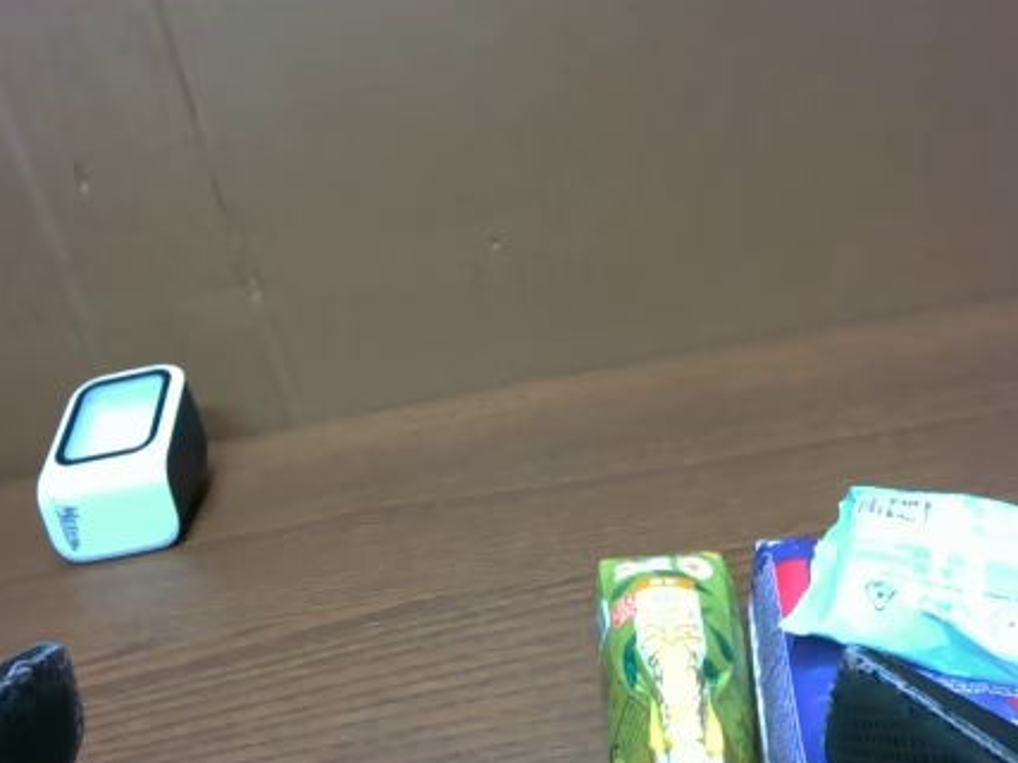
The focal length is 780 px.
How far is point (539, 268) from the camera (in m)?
0.606
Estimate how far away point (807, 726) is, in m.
0.231
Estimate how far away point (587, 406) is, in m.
0.571
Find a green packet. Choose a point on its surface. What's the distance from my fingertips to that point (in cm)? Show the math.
Where the fingertips would meet: at (446, 688), depth: about 9.5 cm
Green packet: at (675, 668), depth: about 27.3 cm
Ahead = object depth - fingertip depth = 27.3 - 9.5 = 17.8 cm
Right of the fingertips: about 8.1 cm
Down from the fingertips: about 5.9 cm
Distance = sqrt(ahead^2 + right^2 + down^2) = sqrt(17.8^2 + 8.1^2 + 5.9^2) = 20.4 cm
